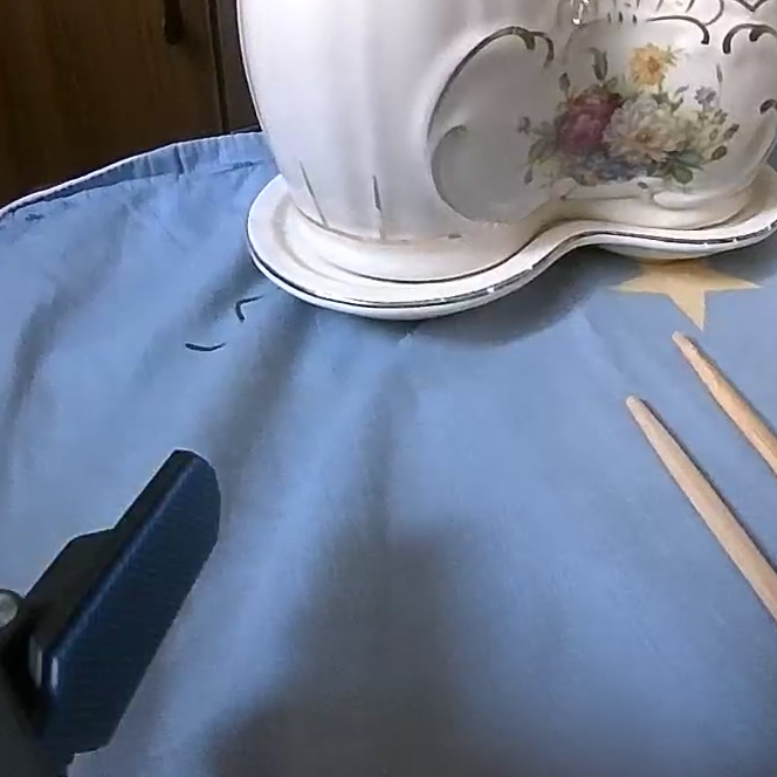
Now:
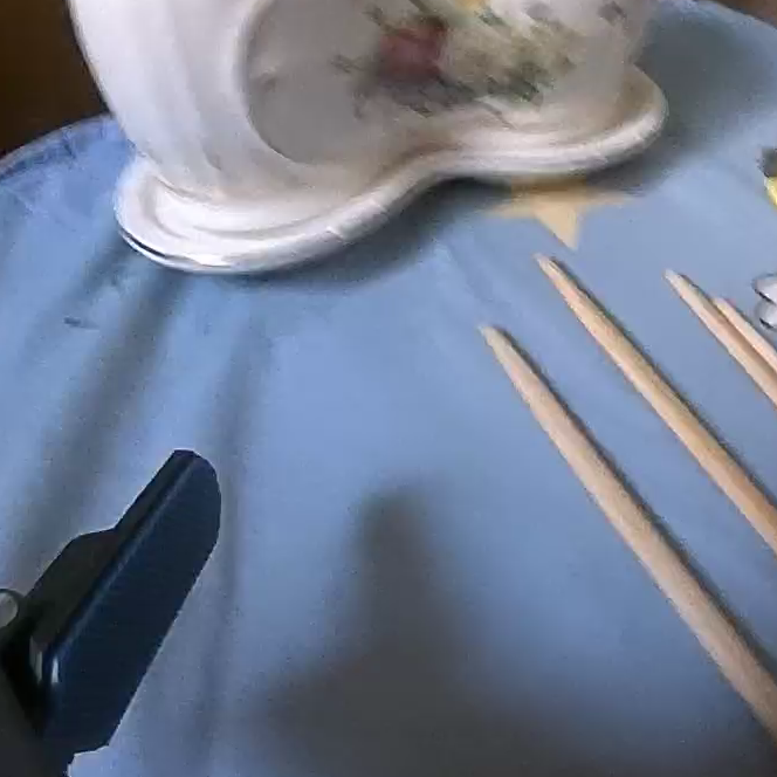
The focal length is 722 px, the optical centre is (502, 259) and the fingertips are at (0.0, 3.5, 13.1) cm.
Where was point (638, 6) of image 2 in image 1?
out of view
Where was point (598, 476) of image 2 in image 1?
[747, 554]
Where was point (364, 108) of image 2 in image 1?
[533, 171]
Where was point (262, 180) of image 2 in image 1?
[425, 230]
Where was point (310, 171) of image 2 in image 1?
[472, 226]
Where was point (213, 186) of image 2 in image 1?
[371, 228]
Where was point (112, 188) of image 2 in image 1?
[232, 211]
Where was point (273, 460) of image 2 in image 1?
[415, 512]
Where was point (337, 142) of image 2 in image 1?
[502, 200]
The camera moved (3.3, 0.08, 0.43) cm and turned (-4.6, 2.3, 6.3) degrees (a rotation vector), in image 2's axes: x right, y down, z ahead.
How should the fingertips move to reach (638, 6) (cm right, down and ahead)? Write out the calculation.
In image 1: out of view, so can't triangulate
Depth ≈ 20.2 cm
Right of the camera ≈ 4.0 cm
Down from the camera ≈ -7.5 cm
Offset = (right, down, depth) - fingertips = (4.0, -7.5, 20.2) - (0.0, 3.5, 13.1) = (4.0, -11.0, 7.1) cm
Would the fingertips close on that exact spot? no
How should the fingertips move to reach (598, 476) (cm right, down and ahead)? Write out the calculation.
In image 1: (747, 554)
Lens distortion: too large to triangulate
Depth ≈ 14.8 cm
Right of the camera ≈ 2.1 cm
Down from the camera ≈ 4.6 cm
Offset = (right, down, depth) - fingertips = (2.1, 4.6, 14.8) - (0.0, 3.5, 13.1) = (2.1, 1.1, 1.7) cm
Would the fingertips close on that exact spot? maybe
